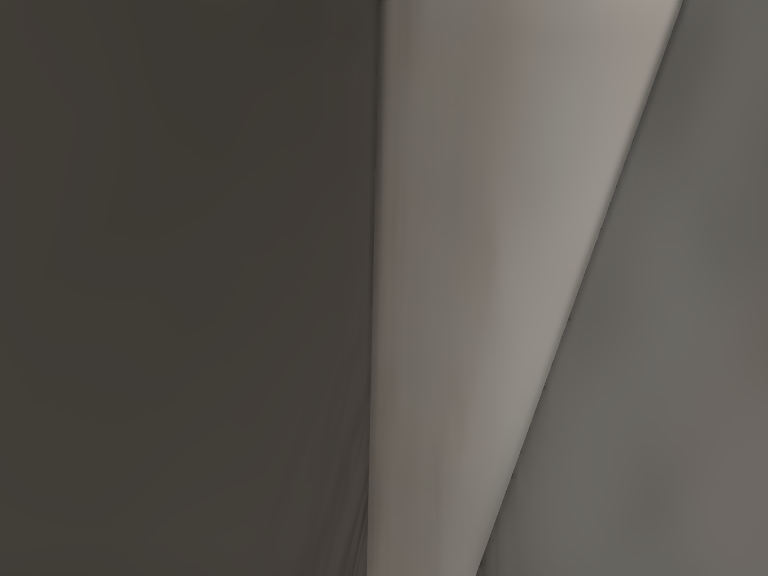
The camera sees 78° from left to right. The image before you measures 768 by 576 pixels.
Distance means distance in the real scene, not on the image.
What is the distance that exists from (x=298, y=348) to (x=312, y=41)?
12.0cm

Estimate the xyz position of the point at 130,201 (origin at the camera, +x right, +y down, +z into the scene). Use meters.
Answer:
(-0.046, -0.016, 0.085)

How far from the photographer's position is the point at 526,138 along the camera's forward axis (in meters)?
0.30

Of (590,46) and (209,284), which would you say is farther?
(590,46)

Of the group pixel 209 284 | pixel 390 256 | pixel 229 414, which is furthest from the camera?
pixel 390 256

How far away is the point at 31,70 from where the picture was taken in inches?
2.47

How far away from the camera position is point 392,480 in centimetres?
56.9

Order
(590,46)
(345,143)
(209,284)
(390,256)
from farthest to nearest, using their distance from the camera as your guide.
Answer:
(390,256) > (590,46) > (345,143) > (209,284)

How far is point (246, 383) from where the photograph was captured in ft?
0.49

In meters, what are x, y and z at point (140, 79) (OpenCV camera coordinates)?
(-0.043, -0.037, 0.084)

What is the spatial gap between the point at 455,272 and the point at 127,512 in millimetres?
301

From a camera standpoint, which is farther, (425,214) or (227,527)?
(425,214)

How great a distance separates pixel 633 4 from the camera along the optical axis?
0.816ft

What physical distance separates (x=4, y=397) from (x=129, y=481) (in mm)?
39

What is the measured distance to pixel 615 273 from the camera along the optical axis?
28.8cm

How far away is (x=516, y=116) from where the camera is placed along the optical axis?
0.29m

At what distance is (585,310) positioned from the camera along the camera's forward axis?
13.26 inches

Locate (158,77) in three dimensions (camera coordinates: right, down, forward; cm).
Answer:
(-4.2, -3.9, 8.8)

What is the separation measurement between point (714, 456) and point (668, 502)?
3.8 cm

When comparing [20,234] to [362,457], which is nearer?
[20,234]

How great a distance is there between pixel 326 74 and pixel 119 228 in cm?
13.3

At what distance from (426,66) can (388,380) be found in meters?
0.29

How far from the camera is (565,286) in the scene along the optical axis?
0.36 m
